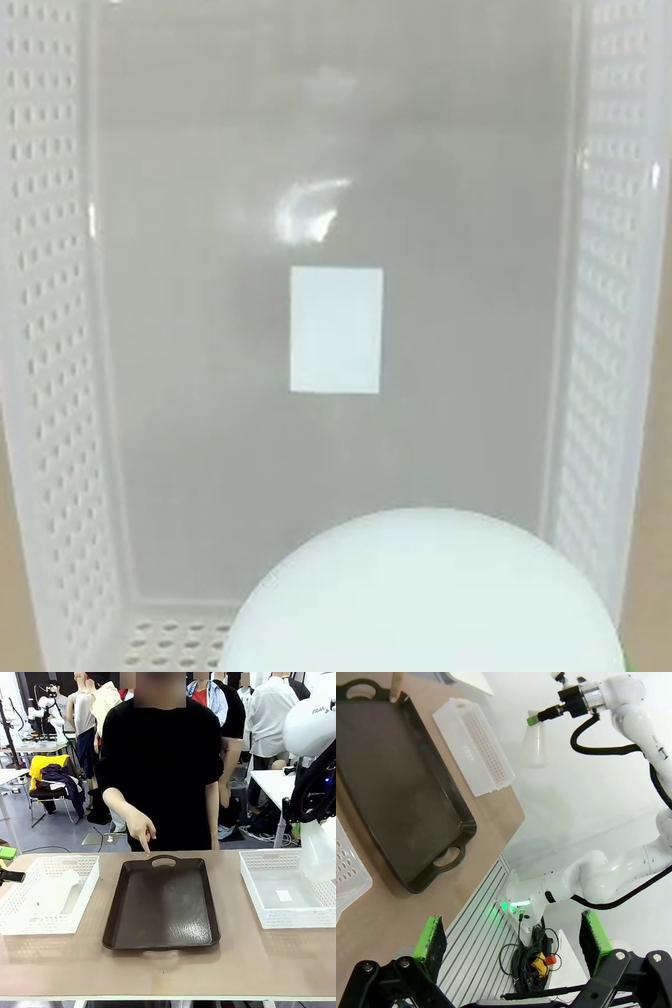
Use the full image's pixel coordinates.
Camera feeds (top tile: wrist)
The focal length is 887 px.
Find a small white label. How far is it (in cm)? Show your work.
Pixel: (338, 326)
Opposite edges: (336, 267), (336, 394)
Size in the image = 394 - 267 = 127 px
Real size ≈ 5.0 cm
Depth = focal length · real size / size in the image = 887 · 5.0 / 127 = 34.9 cm
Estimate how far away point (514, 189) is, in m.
0.323
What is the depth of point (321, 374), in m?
0.347
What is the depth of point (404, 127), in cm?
31.2
